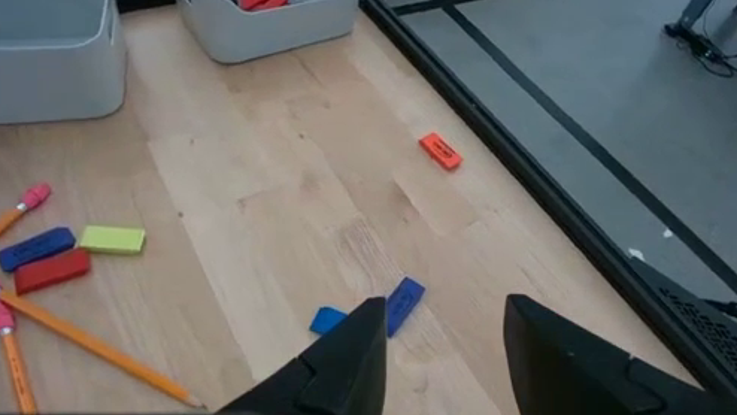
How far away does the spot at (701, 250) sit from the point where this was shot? 1555mm.
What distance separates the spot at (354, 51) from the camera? 578mm.
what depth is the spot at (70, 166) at 434mm.
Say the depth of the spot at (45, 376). 325mm.
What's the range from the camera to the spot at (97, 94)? 456mm.
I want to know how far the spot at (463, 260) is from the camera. 413mm.
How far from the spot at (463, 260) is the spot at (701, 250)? 1554mm.
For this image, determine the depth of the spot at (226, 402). 325mm.
